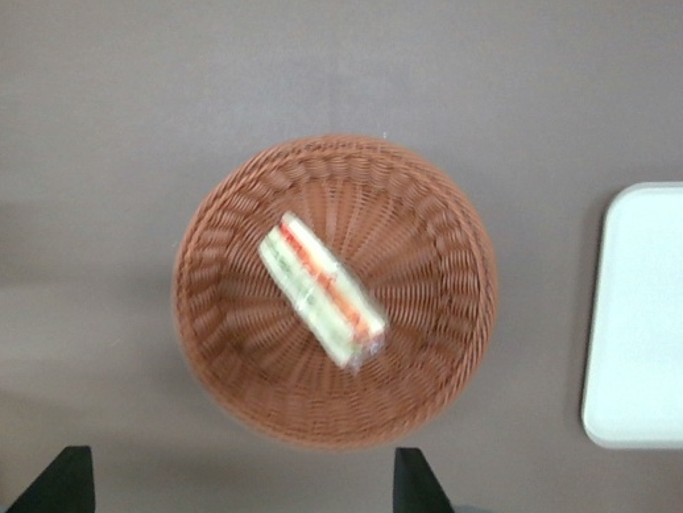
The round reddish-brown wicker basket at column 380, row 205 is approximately 28.7 cm in width.
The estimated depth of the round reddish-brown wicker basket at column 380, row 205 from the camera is 48.5 cm.
